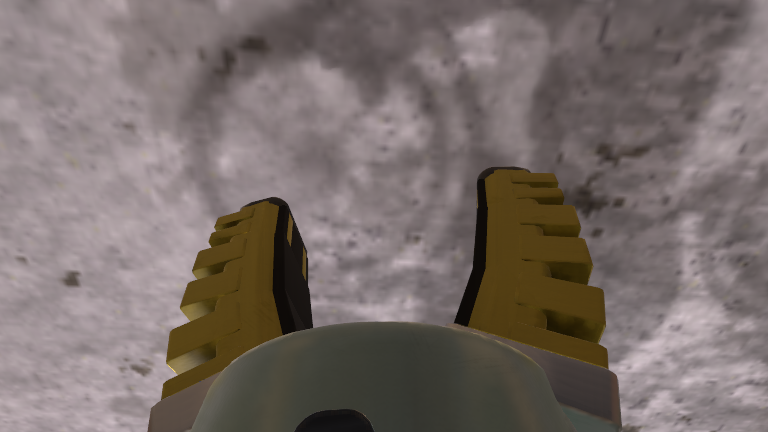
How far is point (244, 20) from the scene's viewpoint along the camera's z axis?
1.346ft

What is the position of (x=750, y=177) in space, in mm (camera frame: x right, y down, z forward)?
(587, -62, 506)

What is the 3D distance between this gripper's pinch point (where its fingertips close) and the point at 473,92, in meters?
0.398

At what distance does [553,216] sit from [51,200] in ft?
2.339

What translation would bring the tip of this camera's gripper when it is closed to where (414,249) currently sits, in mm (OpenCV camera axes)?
(53, 53, 431)

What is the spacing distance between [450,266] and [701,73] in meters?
0.454

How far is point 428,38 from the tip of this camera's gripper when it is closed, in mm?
393

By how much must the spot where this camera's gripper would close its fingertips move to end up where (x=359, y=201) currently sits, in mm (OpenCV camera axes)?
(-40, -29, 394)

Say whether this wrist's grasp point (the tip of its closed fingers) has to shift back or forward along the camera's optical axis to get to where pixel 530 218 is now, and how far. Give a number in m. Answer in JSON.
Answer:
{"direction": "back", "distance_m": 0.034}

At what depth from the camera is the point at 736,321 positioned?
62.4 cm

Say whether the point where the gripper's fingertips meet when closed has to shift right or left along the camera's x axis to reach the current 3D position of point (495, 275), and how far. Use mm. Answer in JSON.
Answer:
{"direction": "right", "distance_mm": 25}

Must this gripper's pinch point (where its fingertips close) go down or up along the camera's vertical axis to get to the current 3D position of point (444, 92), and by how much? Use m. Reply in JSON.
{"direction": "up", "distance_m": 0.181}

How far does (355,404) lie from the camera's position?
1.43 inches

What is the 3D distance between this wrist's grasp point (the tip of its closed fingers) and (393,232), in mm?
418

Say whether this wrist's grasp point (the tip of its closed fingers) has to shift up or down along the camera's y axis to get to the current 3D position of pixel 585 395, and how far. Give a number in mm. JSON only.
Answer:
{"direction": "down", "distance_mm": 22}

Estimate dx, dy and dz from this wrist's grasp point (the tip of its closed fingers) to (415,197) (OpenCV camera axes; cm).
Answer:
(5.1, -3.5, 39.3)

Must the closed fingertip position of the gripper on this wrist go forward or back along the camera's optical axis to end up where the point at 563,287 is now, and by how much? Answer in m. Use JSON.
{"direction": "back", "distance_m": 0.053}

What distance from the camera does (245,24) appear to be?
412mm

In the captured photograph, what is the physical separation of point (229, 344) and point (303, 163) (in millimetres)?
442

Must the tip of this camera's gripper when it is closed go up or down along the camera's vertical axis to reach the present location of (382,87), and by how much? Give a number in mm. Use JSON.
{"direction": "up", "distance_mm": 186}
